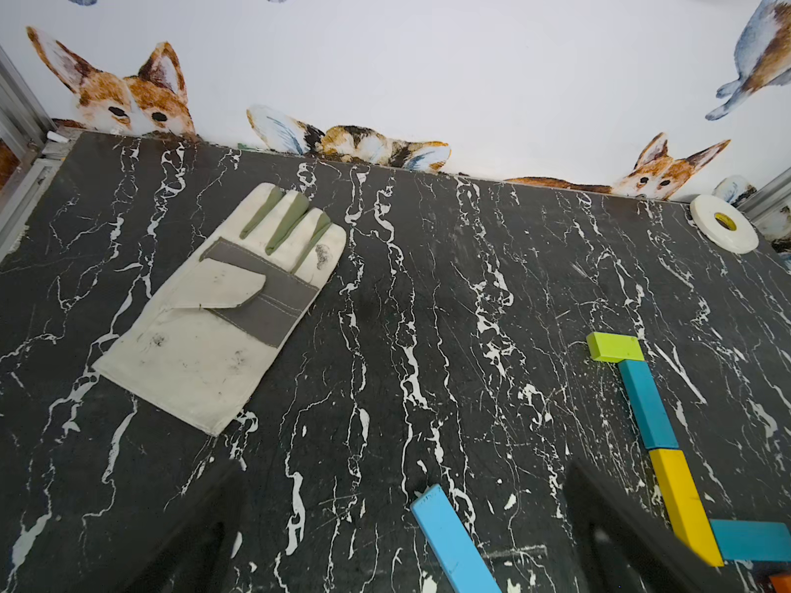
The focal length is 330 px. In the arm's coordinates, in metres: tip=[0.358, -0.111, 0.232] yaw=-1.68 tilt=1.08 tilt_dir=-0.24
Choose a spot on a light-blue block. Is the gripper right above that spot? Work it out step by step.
Light-blue block: pixel (454, 548)
Where the gripper would land: (344, 511)
Error right in the image ≈ 0.086 m
Error up in the image ≈ -0.024 m
Image right, in the arm's axes = (cos(yaw), sin(yaw)) = (cos(-1.68), sin(-1.68)) = (-0.109, -0.994)
Image up, in the arm's axes = (-sin(yaw), cos(yaw)) = (0.994, -0.109)
Move = error right × image right + error up × image up = 0.086 × (-0.109, -0.994) + (-0.024) × (0.994, -0.109) = (-0.033, -0.083) m
Target = tip + move = (0.358, -0.111) + (-0.033, -0.083) = (0.325, -0.194) m
Length of the move = √((-0.033)² + (-0.083)²) = 0.089 m
Lined up (within 0.02 m)? 0.089 ≥ 0.02, so no
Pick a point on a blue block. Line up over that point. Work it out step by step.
Blue block: pixel (658, 435)
Where the gripper would land: (344, 511)
Error right in the image ≈ 0.321 m
Error up in the image ≈ 0.064 m
Image right, in the arm's axes = (cos(yaw), sin(yaw)) = (cos(-1.68), sin(-1.68)) = (-0.109, -0.994)
Image up, in the arm's axes = (-sin(yaw), cos(yaw)) = (0.994, -0.109)
Move = error right × image right + error up × image up = 0.321 × (-0.109, -0.994) + 0.064 × (0.994, -0.109) = (0.029, -0.326) m
Target = tip + move = (0.358, -0.111) + (0.029, -0.326) = (0.387, -0.437) m
Length of the move = √(0.029² + (-0.326)²) = 0.327 m
Lined up before the move (within 0.02 m)? 0.327 ≥ 0.02, so no
